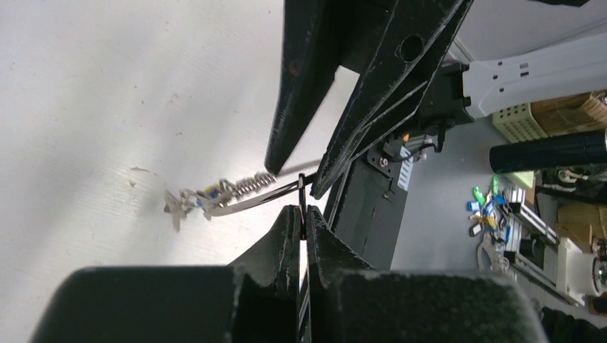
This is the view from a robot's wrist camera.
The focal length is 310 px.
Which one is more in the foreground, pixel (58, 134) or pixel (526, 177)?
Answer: Pixel (58, 134)
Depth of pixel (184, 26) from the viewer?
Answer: 353 mm
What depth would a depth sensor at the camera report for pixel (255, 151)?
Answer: 387 mm
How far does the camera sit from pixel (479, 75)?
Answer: 414 mm
